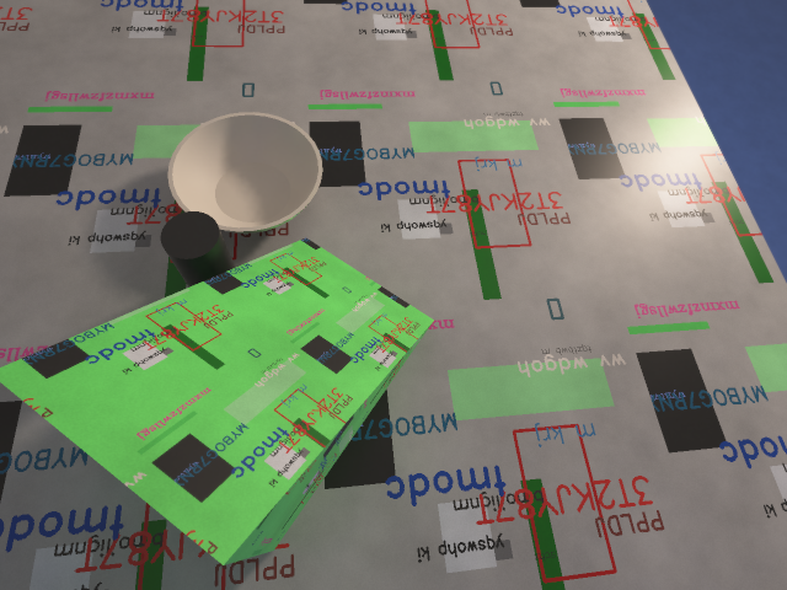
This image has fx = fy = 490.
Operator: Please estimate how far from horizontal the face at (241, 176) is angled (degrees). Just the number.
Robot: 0
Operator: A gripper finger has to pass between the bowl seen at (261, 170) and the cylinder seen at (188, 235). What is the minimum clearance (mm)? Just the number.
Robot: 12
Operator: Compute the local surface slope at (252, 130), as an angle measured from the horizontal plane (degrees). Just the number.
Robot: 57
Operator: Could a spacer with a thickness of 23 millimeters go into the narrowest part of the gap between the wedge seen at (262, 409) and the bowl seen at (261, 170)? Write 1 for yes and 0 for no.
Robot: 0
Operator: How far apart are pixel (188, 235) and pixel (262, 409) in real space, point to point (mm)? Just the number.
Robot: 119
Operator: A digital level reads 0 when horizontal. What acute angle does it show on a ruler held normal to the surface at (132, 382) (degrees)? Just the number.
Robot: 54
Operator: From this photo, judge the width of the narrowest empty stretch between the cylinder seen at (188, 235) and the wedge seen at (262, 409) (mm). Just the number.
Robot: 7
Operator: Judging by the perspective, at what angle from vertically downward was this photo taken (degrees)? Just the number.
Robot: 26
